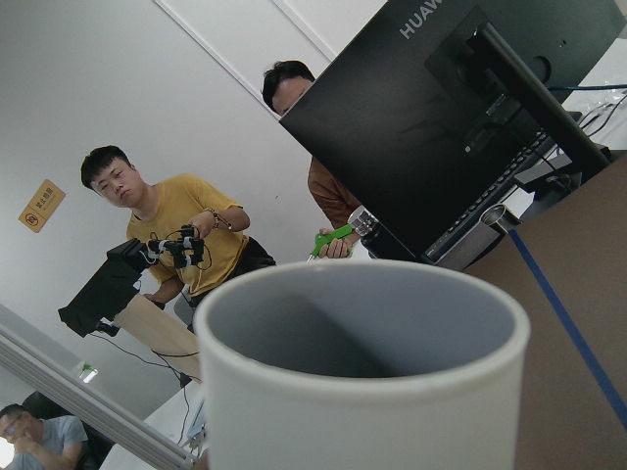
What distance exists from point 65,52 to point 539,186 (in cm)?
255.5

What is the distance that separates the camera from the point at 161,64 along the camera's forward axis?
2.44m

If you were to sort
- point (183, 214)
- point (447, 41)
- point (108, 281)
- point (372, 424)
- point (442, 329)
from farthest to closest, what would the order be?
point (183, 214), point (108, 281), point (447, 41), point (442, 329), point (372, 424)

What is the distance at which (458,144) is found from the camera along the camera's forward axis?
70.8 cm

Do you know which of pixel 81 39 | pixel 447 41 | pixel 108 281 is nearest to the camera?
pixel 447 41

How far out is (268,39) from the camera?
93.00 inches

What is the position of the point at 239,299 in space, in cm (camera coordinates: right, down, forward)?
(-2.3, 2.0, 13.7)

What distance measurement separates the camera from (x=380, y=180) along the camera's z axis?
0.70m

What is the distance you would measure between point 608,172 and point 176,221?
1.76 m

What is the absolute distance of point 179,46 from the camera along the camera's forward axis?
2397 mm

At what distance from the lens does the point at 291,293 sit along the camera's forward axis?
149 mm

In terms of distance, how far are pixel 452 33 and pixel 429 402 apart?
27.27 inches

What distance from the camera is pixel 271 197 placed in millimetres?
2731

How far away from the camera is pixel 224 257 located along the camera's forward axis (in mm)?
1975

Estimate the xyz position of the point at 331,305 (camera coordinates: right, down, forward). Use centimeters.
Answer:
(0.6, 2.4, 15.3)

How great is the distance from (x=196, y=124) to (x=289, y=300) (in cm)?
258.8

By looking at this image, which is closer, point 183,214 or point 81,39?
point 183,214

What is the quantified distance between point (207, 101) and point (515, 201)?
2020mm

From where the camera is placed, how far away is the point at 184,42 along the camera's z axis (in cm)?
239.0

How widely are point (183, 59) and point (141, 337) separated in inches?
60.41

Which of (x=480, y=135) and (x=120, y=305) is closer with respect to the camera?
(x=480, y=135)

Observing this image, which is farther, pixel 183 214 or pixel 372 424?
pixel 183 214

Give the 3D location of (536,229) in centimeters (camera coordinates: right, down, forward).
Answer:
(29.7, -0.5, 60.7)
